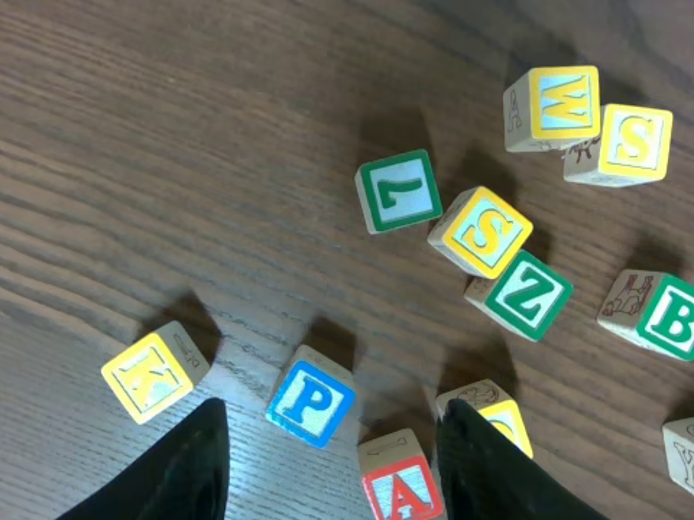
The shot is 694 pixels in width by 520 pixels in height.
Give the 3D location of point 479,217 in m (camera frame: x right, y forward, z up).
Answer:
(0.056, 0.202, 0.018)

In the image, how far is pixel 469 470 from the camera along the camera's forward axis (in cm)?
7.6

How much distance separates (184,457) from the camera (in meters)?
0.069

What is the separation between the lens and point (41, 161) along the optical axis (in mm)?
220

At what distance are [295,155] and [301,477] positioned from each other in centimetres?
15.9

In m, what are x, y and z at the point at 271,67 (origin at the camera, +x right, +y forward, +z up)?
(-0.037, 0.225, 0.093)

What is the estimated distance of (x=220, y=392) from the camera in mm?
229

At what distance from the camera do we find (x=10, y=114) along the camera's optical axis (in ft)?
0.719

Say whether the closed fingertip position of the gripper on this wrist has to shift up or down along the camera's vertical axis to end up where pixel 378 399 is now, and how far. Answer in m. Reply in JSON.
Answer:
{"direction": "down", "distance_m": 0.035}

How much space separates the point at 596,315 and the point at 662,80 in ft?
0.395

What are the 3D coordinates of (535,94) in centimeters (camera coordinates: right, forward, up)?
(8.0, 20.1, 7.0)

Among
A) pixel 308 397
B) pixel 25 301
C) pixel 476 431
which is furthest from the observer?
pixel 25 301

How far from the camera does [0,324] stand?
222mm

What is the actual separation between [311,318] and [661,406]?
0.182 meters

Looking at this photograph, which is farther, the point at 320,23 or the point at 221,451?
the point at 320,23

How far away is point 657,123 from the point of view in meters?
0.204

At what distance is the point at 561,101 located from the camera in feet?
0.662

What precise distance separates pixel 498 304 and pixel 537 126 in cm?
7.8

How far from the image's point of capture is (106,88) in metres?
0.221

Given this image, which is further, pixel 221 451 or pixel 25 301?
pixel 25 301

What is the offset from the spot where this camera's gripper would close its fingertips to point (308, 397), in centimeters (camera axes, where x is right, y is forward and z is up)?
(-1.2, 10.5, -2.5)

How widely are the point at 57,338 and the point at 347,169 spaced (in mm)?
164

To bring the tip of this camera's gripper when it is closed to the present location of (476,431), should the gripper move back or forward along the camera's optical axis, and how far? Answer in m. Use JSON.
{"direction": "back", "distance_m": 0.017}

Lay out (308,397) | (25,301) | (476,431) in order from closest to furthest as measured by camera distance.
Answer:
(476,431)
(308,397)
(25,301)

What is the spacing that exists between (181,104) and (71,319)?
118 mm

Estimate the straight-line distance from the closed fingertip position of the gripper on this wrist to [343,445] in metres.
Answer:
0.150

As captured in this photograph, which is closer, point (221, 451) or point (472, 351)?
point (221, 451)
